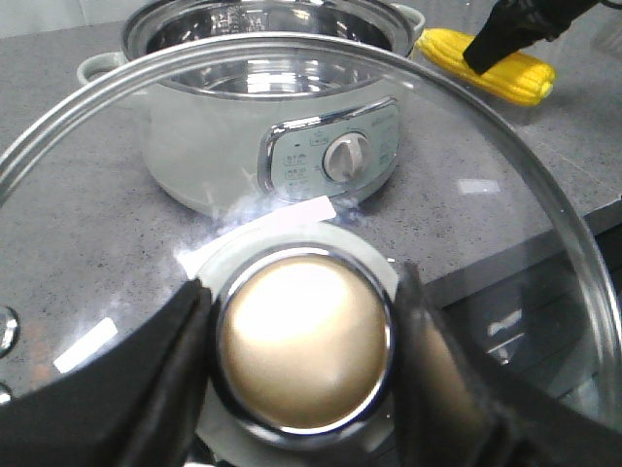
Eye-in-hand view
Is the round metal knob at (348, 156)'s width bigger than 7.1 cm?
No.
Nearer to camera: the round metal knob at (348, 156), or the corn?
The round metal knob.
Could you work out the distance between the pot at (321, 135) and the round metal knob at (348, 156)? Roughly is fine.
3 cm.
